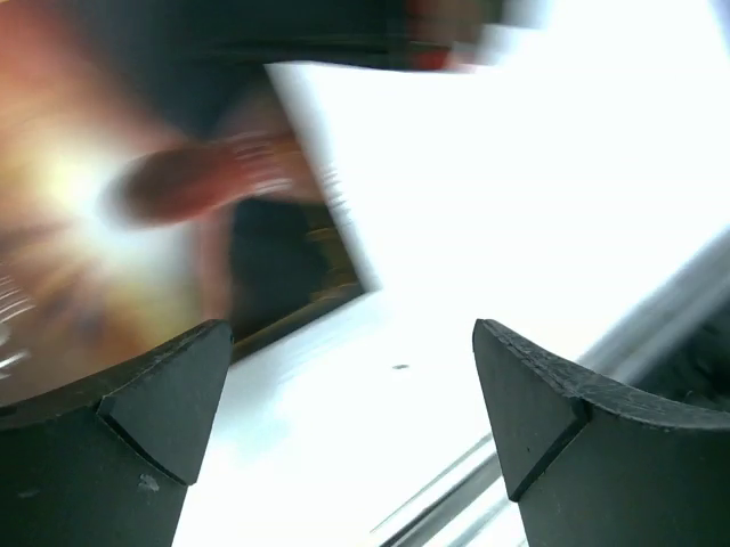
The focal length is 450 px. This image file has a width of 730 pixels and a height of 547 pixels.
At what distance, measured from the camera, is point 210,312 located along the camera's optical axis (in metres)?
0.222

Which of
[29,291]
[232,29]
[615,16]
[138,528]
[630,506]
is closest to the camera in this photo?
[630,506]

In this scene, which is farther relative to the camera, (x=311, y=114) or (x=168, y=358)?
(x=311, y=114)

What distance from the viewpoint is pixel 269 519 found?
0.225 m

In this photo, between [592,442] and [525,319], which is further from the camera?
[525,319]

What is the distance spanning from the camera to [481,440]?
0.932ft

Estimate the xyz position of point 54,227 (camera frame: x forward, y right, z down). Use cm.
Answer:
(19.8, -14.1, -2.4)

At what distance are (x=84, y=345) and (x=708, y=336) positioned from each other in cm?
45.9

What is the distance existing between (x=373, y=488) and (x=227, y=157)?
0.197 m

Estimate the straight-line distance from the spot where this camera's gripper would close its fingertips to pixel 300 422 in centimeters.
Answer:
11.0

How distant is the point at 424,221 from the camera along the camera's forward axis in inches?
11.12

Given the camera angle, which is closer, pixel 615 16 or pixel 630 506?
pixel 630 506

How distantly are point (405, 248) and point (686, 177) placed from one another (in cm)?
30.6

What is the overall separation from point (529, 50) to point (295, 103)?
0.199 metres

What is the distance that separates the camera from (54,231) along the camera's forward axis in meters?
0.198

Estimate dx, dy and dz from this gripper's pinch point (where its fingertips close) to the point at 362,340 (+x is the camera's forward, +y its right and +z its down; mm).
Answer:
(107, 2, 18)

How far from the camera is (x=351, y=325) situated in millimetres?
255

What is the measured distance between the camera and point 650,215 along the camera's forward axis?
0.377 meters

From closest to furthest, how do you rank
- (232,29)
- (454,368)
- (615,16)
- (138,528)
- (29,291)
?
(138,528) < (29,291) < (232,29) < (454,368) < (615,16)

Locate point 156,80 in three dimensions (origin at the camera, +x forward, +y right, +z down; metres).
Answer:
(0.222, -0.106, -0.100)

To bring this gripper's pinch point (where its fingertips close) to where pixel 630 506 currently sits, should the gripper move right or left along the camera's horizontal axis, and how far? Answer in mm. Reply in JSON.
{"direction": "right", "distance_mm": 45}

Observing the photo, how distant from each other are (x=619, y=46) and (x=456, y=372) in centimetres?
32.5

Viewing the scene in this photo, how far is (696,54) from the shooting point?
0.430 metres

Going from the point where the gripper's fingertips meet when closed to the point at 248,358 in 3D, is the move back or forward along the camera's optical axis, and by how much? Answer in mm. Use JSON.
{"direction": "forward", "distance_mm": 79}

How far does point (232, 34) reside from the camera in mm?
236

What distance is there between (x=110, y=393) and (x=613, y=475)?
9.0 cm

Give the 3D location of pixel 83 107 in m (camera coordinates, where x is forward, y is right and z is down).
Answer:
(0.208, -0.134, -0.081)
